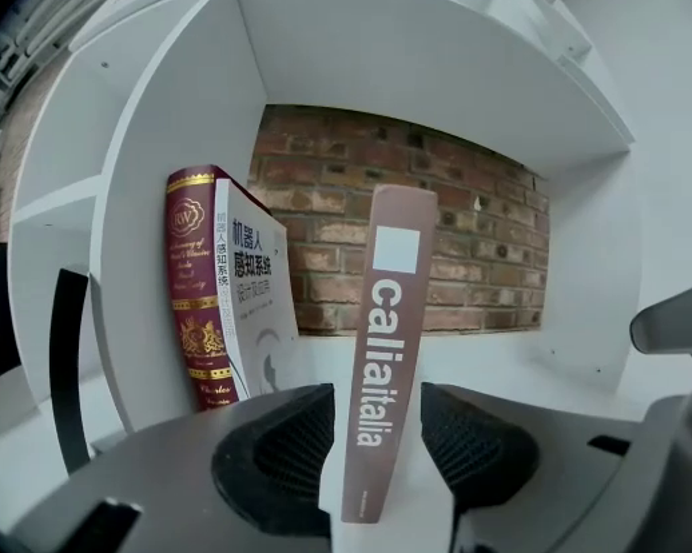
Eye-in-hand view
Q: Camera-wise, the brown book at x=384, y=342 or the red book at x=190, y=289, which is closer?
A: the brown book
Q: Straight-line distance, the spot at pixel x=450, y=231 to the spot at pixel x=354, y=138? Use mm.
A: 299 millimetres
Q: Compare the spot at pixel x=221, y=223 with the spot at pixel x=450, y=231: which one is closer to the camera?
A: the spot at pixel x=221, y=223
Q: how much further back is the spot at pixel x=402, y=110 compared to the spot at pixel x=225, y=262
Use mm.
A: 170 millimetres
